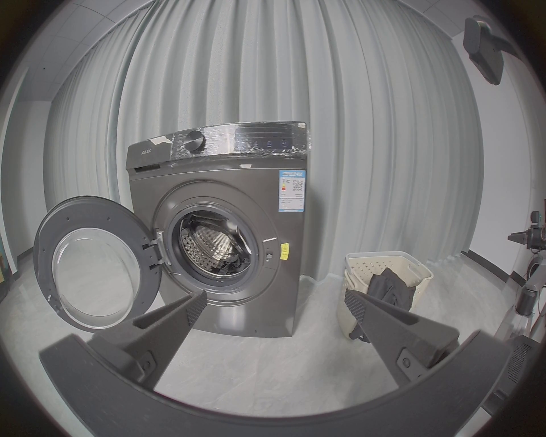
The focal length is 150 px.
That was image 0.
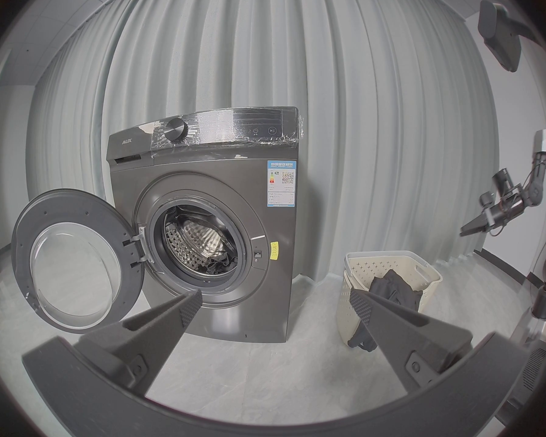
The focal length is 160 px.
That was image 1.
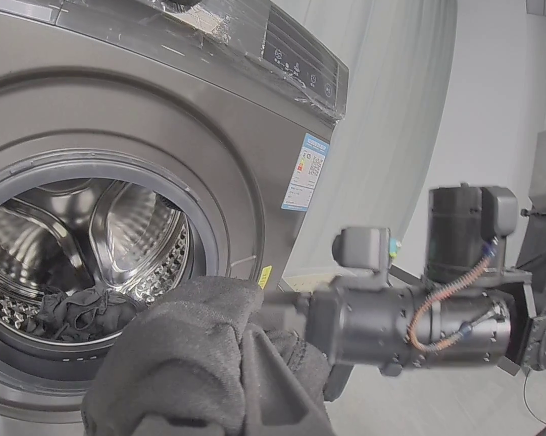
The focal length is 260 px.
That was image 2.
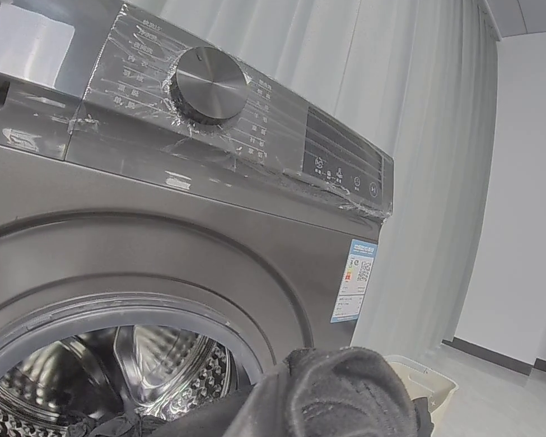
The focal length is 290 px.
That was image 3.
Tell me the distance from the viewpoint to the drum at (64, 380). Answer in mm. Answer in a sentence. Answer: The z-distance from the camera to the drum at (64, 380) is 437 millimetres.
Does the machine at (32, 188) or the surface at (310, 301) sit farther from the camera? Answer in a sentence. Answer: Out of the machine at (32, 188) and the surface at (310, 301), the one further from the camera is the surface at (310, 301).
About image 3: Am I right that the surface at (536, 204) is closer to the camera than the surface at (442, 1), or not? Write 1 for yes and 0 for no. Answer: 0
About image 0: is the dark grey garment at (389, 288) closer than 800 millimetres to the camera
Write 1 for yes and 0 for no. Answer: 1
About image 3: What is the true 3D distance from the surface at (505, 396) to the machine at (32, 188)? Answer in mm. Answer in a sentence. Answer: The segment joining the surface at (505, 396) and the machine at (32, 188) has a length of 2219 millimetres.
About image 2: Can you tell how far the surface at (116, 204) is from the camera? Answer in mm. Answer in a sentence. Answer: The distance from the camera to the surface at (116, 204) comes out to 489 millimetres.
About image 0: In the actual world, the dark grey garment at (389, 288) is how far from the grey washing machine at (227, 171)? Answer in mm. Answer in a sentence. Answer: The Euclidean distance from the dark grey garment at (389, 288) to the grey washing machine at (227, 171) measures 614 millimetres.
